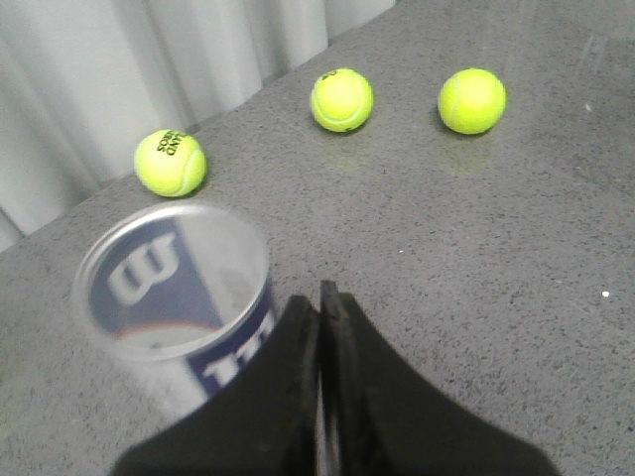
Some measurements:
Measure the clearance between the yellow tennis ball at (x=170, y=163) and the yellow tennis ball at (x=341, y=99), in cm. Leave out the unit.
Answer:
12.6
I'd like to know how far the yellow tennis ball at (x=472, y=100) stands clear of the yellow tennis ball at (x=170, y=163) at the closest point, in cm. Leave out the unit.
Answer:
25.0
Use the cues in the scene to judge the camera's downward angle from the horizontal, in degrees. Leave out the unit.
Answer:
52
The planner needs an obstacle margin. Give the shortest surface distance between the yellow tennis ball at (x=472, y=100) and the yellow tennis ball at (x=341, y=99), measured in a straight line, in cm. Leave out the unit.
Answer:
6.9
